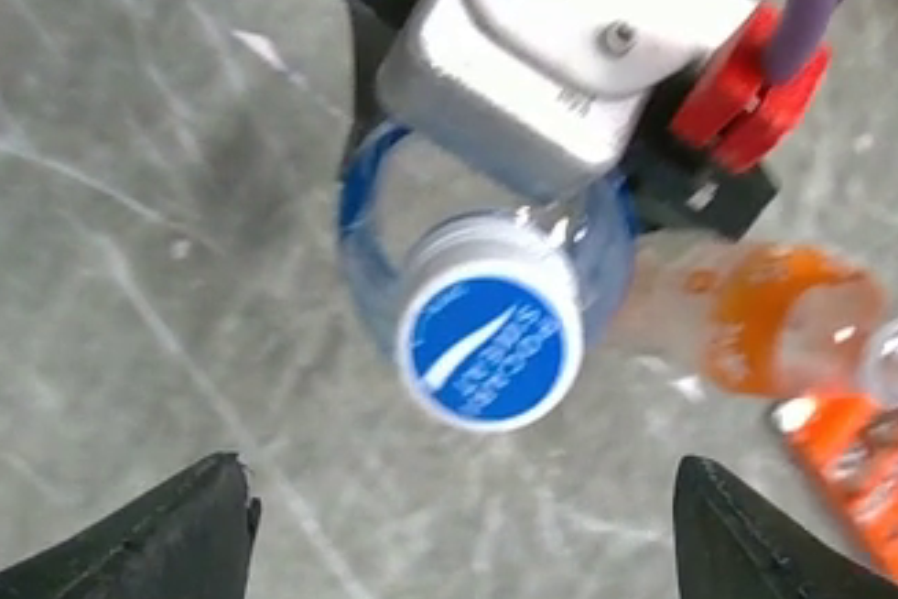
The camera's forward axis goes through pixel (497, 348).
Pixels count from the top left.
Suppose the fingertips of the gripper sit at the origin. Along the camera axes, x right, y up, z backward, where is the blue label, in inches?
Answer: [0.1, 0.8, -0.9]
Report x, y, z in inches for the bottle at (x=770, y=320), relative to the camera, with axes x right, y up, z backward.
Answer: [3.8, 0.4, -14.8]
